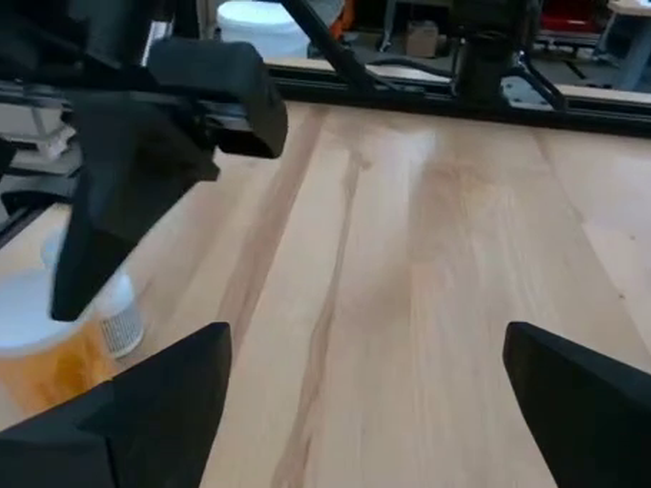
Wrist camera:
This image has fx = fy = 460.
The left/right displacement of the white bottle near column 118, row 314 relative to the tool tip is 0.111 meters left.
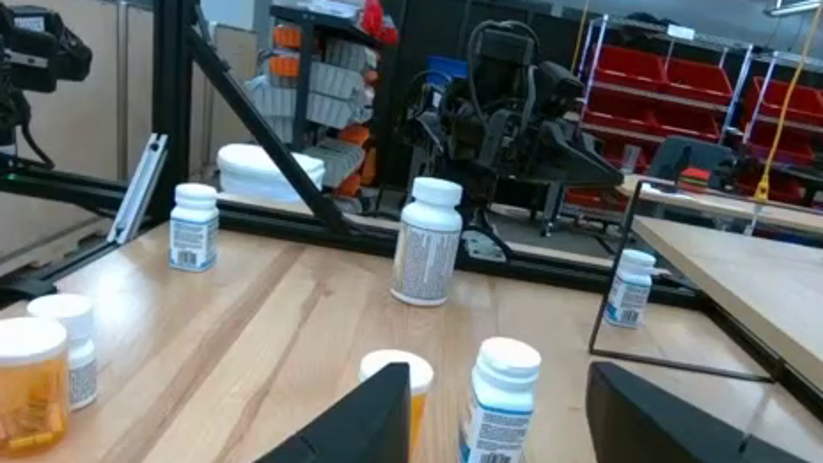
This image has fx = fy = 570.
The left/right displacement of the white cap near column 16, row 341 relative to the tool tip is 0.237 meters left.
